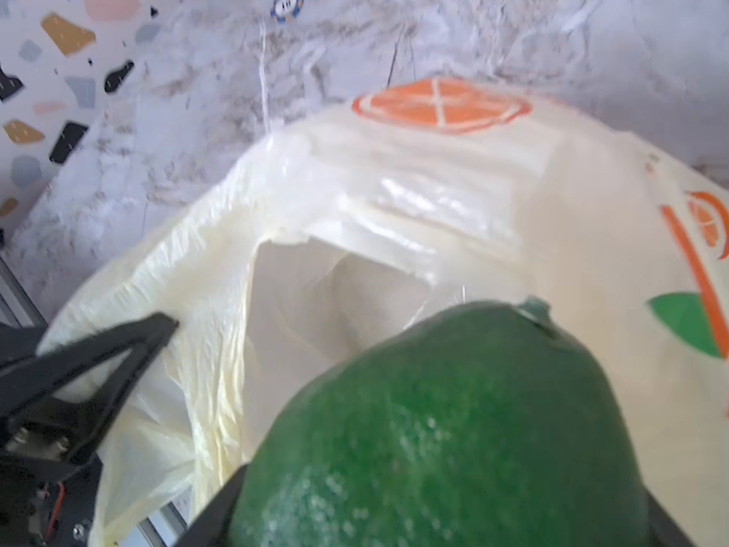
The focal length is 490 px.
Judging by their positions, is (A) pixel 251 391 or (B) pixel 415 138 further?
(A) pixel 251 391

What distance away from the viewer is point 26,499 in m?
0.24

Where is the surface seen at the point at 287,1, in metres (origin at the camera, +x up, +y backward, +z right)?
(0.276, -0.516, -0.083)

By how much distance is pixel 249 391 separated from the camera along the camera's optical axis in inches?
8.17

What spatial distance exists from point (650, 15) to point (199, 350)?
1.203 ft

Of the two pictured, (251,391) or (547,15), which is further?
(547,15)

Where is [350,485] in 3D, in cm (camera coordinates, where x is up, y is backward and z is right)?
(-2.6, -6.9, -0.1)

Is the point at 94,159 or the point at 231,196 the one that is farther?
the point at 94,159

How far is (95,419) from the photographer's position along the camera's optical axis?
25.4 centimetres

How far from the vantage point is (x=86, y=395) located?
0.833 feet

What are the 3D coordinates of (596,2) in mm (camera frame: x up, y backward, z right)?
(201, -348, 185)

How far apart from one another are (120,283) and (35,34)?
0.52 meters

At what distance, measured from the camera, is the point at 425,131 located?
0.475 ft

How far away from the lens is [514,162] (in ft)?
0.43

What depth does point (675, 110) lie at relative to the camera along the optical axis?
11.95 inches

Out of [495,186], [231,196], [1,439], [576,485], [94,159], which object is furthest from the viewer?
[94,159]

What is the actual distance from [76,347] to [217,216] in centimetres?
8.7

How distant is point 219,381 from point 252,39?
419 mm

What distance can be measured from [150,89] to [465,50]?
0.38 meters

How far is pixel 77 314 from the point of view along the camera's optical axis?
237 millimetres

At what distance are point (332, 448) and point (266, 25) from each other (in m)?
0.54

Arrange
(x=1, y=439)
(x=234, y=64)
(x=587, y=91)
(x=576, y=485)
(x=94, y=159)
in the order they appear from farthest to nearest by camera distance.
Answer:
(x=94, y=159) > (x=234, y=64) > (x=587, y=91) > (x=1, y=439) > (x=576, y=485)

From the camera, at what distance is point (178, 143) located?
21.13 inches
